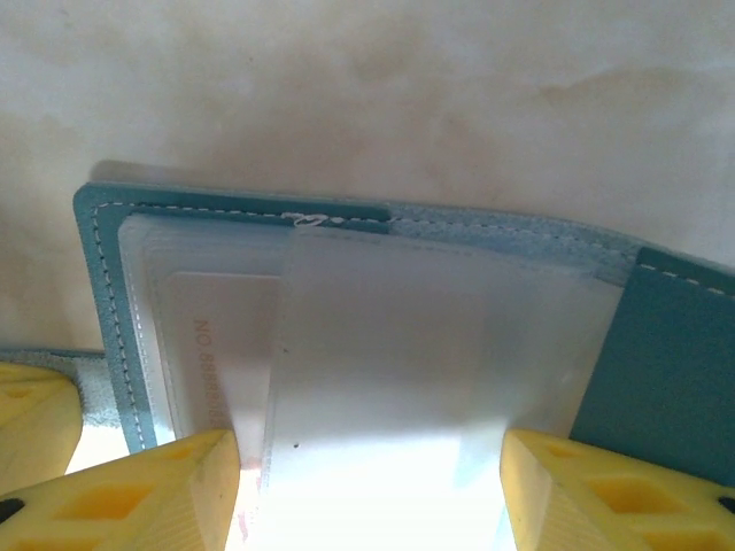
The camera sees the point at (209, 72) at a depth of 74mm.
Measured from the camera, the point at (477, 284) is 80mm away.
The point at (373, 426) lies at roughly 92mm from the camera.
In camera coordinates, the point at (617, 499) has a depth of 72mm.
